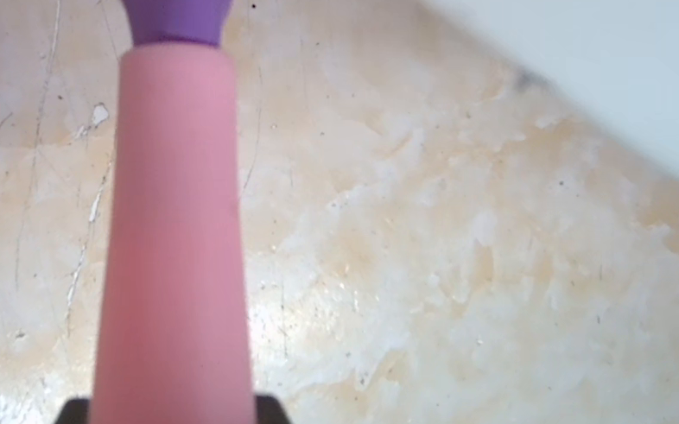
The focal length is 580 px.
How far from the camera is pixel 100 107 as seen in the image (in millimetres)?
200

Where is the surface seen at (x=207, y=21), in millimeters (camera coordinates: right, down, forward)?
(-20, -27, 86)

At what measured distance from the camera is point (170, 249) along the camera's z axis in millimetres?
76

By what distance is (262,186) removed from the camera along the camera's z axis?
0.24 meters

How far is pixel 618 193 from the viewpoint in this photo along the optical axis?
1.165 feet

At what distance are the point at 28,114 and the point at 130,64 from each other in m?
0.13

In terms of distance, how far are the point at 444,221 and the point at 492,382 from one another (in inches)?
3.03

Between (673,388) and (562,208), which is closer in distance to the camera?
(562,208)

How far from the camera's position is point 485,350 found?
0.32 meters

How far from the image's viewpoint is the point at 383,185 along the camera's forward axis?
0.28 m

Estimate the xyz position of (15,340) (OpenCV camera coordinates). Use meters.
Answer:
(-0.114, 0.045, 0.196)

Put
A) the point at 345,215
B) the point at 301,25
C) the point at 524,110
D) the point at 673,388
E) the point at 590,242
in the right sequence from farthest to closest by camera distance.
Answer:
1. the point at 673,388
2. the point at 590,242
3. the point at 524,110
4. the point at 345,215
5. the point at 301,25

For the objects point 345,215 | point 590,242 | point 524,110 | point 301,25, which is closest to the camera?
point 301,25

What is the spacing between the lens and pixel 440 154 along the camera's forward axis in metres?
0.29

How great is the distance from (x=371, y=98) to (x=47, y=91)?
0.14 meters

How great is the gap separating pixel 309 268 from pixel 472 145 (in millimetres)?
98

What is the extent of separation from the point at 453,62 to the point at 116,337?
0.24m

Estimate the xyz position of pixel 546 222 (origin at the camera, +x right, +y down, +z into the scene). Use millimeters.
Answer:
(94, 1, 330)

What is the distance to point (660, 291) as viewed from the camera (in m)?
0.38

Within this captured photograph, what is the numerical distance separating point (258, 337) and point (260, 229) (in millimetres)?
41

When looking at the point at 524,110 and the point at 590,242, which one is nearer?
the point at 524,110

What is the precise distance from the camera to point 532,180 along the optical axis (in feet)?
1.06

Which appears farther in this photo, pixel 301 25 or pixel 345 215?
pixel 345 215
